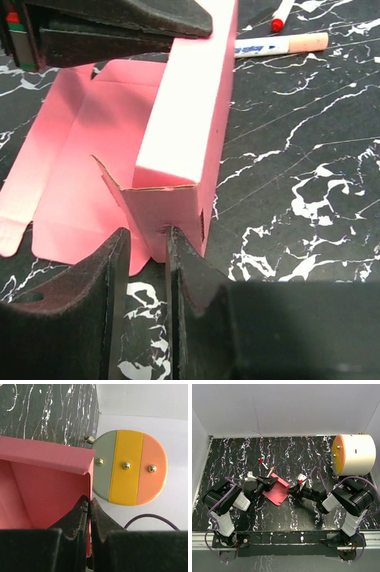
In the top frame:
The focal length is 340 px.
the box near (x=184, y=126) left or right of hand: Right
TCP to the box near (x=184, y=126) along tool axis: 2 centimetres
